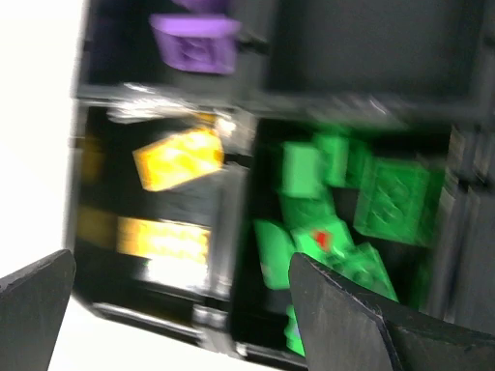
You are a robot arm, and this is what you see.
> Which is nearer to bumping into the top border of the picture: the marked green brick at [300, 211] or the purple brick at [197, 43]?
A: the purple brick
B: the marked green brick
A
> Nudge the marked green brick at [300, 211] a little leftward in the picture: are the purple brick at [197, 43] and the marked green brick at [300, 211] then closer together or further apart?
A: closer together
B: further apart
A
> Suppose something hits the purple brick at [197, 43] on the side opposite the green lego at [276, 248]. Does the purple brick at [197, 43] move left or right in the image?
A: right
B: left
A
